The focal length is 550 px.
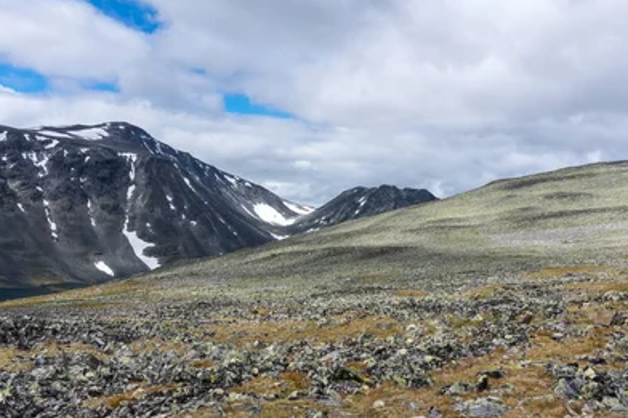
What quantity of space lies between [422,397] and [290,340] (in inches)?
657

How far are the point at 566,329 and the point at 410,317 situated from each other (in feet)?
38.6

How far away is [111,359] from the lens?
1174 inches

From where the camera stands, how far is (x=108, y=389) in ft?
72.9

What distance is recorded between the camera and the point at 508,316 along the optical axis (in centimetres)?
3493

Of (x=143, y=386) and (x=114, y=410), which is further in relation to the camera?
(x=143, y=386)

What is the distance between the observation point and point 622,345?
24564 mm

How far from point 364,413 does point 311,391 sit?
347 centimetres

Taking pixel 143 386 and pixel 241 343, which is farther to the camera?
pixel 241 343

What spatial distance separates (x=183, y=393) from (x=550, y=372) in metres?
13.8

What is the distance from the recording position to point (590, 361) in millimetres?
21944

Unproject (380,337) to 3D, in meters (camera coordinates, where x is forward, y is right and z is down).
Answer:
(32.61, 3.98, 7.73)

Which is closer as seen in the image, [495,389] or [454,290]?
[495,389]

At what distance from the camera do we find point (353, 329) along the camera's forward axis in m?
35.9

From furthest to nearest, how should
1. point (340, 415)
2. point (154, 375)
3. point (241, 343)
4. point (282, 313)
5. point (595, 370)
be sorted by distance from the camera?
1. point (282, 313)
2. point (241, 343)
3. point (154, 375)
4. point (595, 370)
5. point (340, 415)

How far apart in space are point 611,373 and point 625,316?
13.6 metres

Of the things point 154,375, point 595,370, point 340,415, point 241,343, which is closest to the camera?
point 340,415

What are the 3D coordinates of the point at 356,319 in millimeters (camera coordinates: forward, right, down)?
(39825, 3097, 8133)

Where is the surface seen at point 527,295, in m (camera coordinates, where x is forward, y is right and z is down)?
(45.97, 18.01, 7.36)

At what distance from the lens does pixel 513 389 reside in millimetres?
18659

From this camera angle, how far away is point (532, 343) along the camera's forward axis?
87.1 feet

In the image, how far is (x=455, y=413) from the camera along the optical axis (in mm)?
16887

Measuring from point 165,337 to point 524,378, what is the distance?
2733 centimetres
